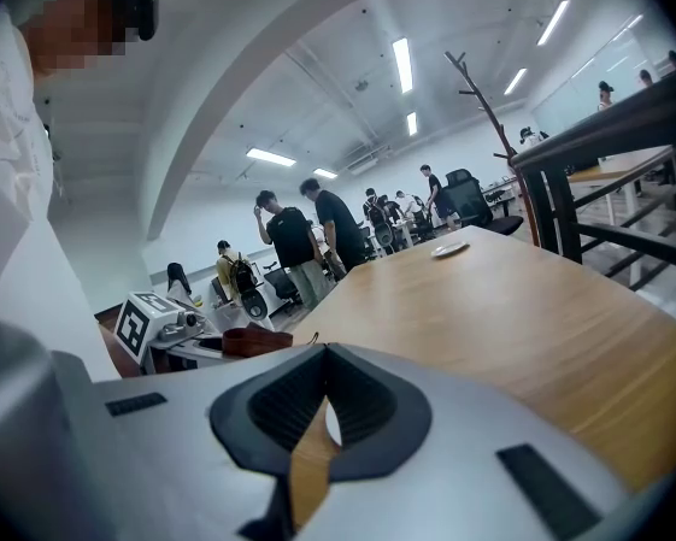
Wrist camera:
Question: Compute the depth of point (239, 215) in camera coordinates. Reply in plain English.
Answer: The z-distance from the camera to point (239, 215) is 3.65 m.

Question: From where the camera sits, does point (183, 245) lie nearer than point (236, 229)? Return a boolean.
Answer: True

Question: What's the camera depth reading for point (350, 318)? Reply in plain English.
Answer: The z-distance from the camera to point (350, 318) is 0.60 m.

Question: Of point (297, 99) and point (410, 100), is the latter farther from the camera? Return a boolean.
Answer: True

